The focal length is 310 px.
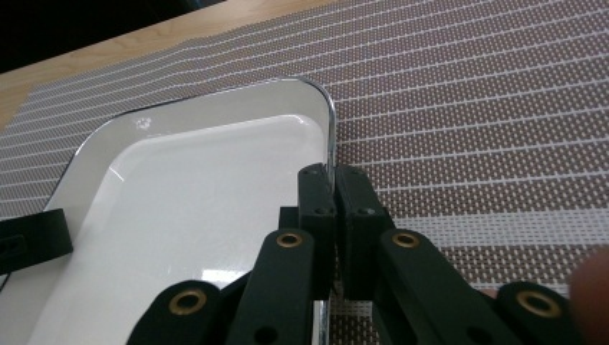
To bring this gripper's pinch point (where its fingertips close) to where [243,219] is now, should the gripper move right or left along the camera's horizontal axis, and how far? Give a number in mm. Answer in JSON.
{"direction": "left", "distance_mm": 34}

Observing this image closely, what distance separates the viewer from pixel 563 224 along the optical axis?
0.319 feet

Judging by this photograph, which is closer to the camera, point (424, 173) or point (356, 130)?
point (424, 173)

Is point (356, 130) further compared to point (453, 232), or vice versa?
point (356, 130)

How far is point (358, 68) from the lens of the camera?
16.5cm

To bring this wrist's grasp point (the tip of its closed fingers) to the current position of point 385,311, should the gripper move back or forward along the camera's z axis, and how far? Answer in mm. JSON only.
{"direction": "back", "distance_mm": 41}

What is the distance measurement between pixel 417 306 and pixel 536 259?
0.07 metres

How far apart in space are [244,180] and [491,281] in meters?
0.10

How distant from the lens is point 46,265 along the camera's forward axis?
0.499 feet

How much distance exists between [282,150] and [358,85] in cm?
5.2

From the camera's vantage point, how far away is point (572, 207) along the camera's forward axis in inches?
3.89

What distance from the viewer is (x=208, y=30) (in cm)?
24.3

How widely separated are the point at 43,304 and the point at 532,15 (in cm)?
26.5

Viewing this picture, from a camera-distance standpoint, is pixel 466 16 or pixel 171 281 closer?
pixel 171 281

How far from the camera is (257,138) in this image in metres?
0.16

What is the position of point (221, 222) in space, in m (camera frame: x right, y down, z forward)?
(-0.035, 0.022, 0.135)

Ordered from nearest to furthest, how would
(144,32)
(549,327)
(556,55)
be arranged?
(549,327)
(556,55)
(144,32)

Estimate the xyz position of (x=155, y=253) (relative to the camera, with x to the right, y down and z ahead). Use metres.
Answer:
(-0.067, 0.037, 0.140)

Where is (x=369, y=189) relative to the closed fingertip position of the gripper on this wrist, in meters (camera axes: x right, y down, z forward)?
(0.009, -0.002, -0.026)

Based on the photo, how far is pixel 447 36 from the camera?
0.15 meters

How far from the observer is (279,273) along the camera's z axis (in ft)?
0.20

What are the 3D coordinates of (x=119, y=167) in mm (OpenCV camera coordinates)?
(-111, -3, 187)

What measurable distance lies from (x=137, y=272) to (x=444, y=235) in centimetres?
12.6

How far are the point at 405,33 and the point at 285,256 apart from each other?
5.83 inches

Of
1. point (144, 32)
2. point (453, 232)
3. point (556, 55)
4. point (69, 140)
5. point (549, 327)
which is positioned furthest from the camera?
point (144, 32)

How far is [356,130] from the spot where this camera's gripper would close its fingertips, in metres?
0.04

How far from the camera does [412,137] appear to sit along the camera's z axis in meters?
0.13
